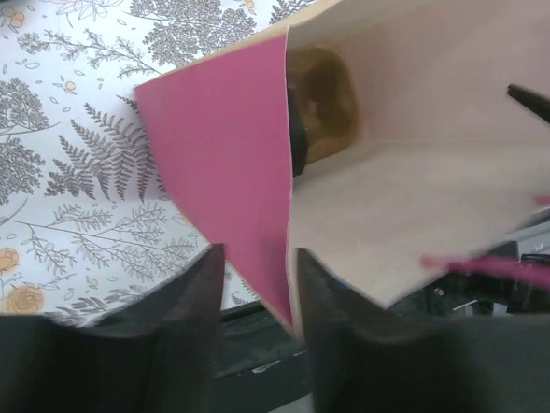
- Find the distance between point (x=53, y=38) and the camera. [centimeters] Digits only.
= 31.1
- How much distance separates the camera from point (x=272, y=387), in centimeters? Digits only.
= 41.7
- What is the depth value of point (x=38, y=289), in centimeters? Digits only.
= 31.2
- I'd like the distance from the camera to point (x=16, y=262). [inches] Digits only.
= 12.0
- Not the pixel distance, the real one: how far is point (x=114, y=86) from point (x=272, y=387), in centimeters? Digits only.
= 36.0
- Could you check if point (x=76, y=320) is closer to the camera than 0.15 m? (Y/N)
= N
